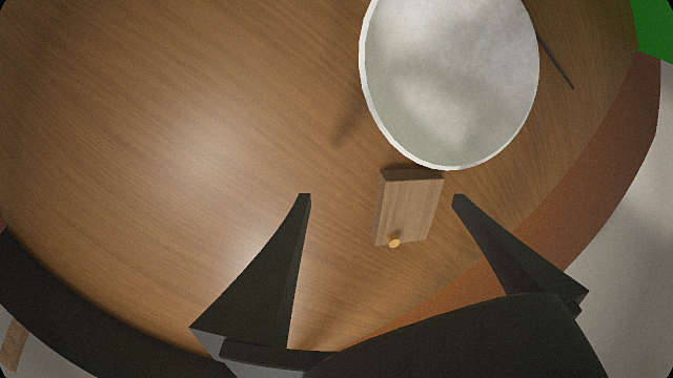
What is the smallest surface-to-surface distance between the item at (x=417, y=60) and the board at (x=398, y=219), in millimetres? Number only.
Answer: 28
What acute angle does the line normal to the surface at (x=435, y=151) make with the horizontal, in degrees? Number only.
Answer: 27
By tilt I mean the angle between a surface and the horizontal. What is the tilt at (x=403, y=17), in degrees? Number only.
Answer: 34
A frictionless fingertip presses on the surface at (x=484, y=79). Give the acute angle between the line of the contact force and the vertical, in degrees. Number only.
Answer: 34
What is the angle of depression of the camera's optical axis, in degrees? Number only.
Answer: 56
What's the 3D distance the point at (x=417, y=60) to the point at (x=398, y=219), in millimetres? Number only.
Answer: 128
